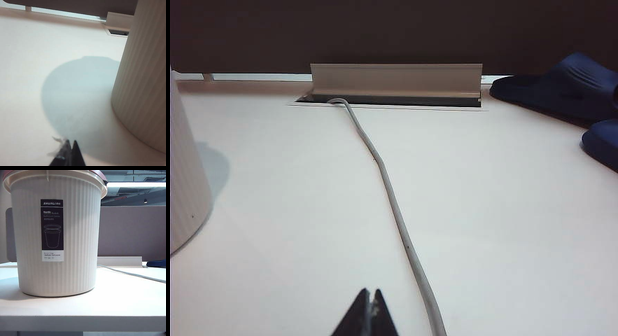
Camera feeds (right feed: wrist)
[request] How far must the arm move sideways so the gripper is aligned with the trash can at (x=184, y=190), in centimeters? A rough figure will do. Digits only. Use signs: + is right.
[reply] -20
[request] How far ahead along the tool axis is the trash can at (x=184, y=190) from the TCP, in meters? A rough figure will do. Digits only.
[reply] 0.18
